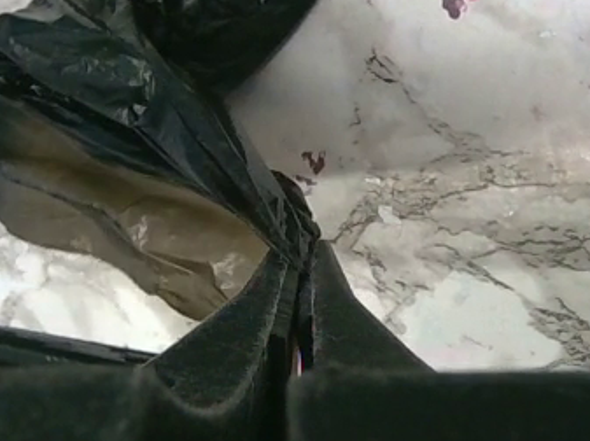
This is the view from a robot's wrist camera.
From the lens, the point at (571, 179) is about 0.195 metres away.
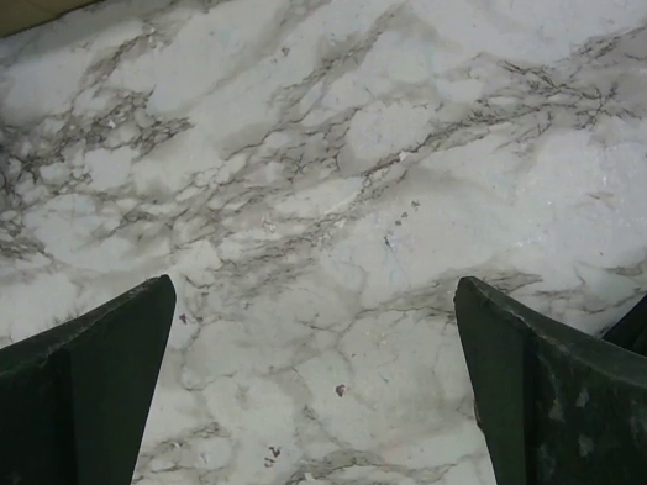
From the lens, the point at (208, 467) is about 0.422 metres away.
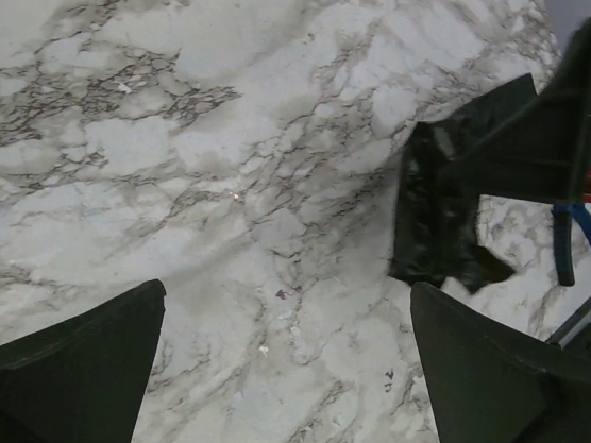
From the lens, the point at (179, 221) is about 0.313 metres away.
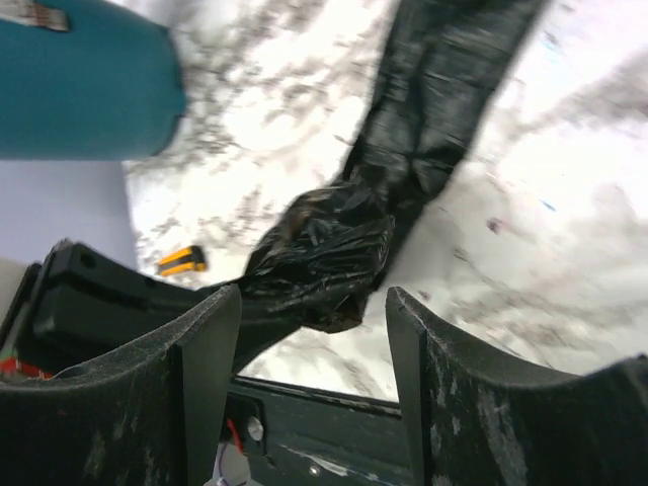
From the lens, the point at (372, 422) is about 0.371 metres away.
